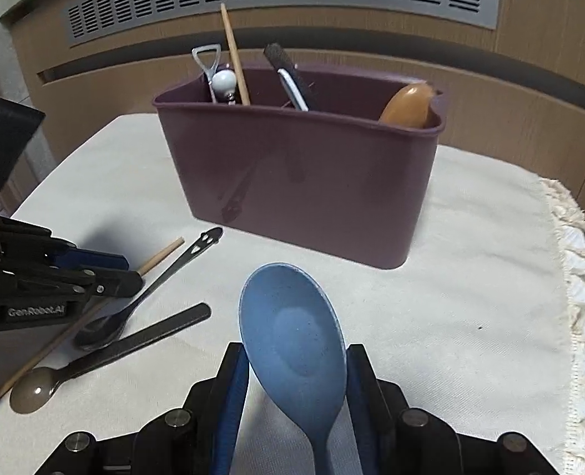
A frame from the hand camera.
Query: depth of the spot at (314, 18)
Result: ~29.9 centimeters
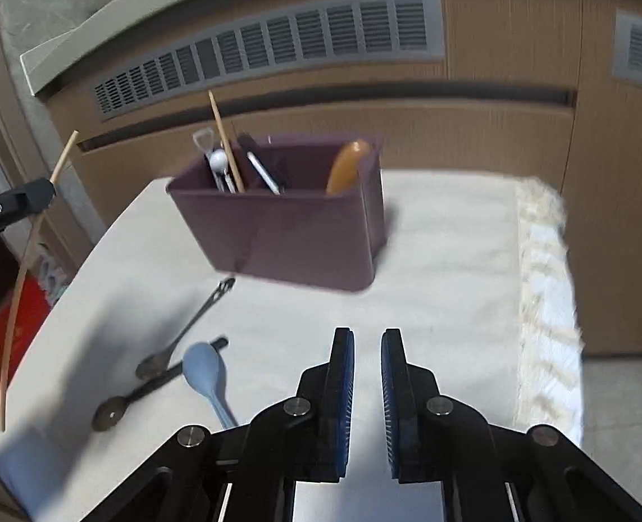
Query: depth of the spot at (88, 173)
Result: ~63.0 centimeters
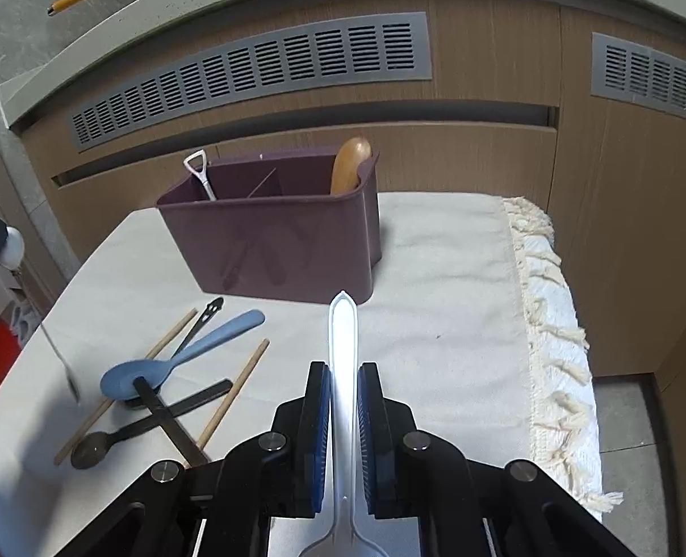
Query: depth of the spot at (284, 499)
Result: ~6.6 centimeters
